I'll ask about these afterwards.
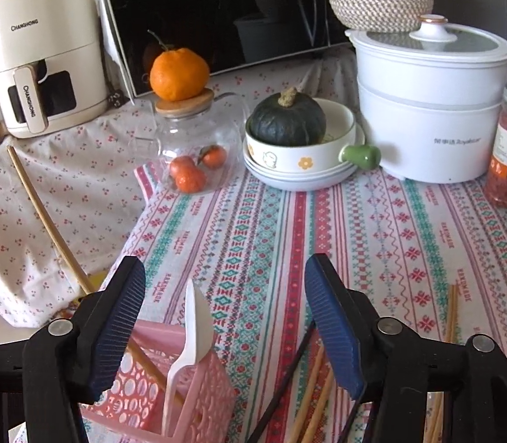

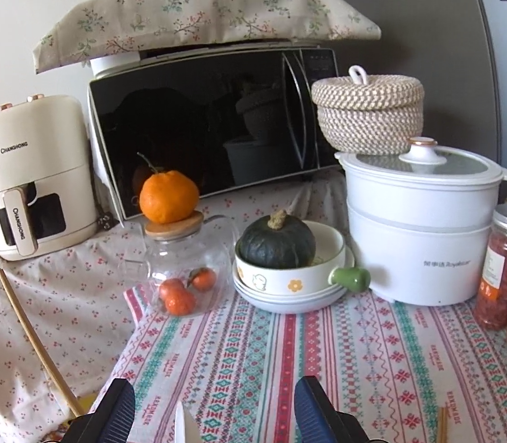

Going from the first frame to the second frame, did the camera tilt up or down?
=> up
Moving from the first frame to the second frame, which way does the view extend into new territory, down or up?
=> up
